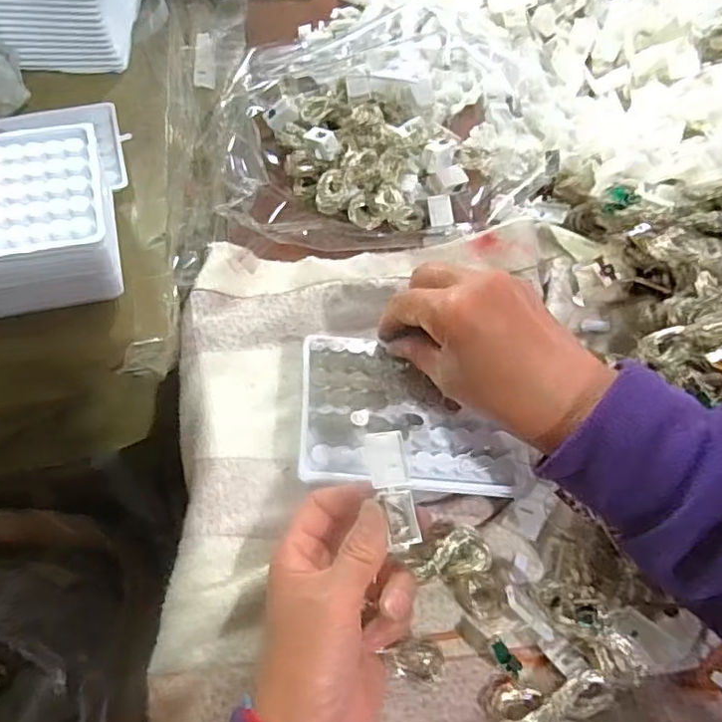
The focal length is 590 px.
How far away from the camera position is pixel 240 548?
333mm

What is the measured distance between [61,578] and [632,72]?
907mm

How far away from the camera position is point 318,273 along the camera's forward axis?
438 millimetres

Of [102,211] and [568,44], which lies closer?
[102,211]

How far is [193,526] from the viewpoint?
1.105ft

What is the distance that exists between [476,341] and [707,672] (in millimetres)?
220

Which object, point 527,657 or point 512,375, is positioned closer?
point 512,375

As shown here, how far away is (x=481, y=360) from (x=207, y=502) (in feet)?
0.57

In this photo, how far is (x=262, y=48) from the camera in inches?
21.76

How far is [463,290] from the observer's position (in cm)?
30.9

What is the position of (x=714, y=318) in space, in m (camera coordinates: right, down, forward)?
(0.193, -0.024, 0.380)

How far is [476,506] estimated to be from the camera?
0.36 metres

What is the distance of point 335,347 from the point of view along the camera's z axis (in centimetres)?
37.1

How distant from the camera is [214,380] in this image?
381 mm

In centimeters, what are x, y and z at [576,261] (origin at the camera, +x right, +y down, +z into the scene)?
(14.2, -6.9, 44.9)

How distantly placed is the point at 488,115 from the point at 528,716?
45.9 cm

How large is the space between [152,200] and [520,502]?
314 millimetres

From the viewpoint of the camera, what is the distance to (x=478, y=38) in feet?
1.94

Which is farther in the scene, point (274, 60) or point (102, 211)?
point (274, 60)

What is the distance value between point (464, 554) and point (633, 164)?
0.30 m

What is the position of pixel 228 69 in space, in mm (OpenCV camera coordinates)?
(-128, -270, 538)

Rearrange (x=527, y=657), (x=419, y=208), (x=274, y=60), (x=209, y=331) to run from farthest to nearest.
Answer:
(x=274, y=60), (x=419, y=208), (x=209, y=331), (x=527, y=657)

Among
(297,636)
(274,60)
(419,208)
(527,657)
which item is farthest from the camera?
(274,60)
